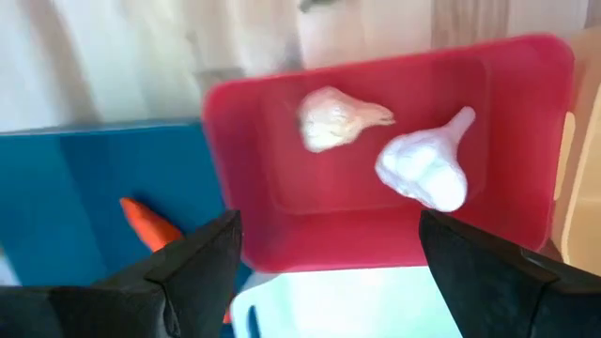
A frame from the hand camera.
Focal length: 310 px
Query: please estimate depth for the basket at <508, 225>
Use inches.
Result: From the viewpoint of this photo, the basket at <508, 225> is 7.6 inches away.
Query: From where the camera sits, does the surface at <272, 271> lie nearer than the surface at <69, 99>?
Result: yes
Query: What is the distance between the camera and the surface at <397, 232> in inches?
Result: Along the camera's viewing axis, the surface at <397, 232> is 8.7 inches out.
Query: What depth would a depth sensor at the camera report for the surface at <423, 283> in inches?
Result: The estimated depth of the surface at <423, 283> from the camera is 10.7 inches.
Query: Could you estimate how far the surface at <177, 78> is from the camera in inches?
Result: The surface at <177, 78> sits 9.1 inches from the camera.
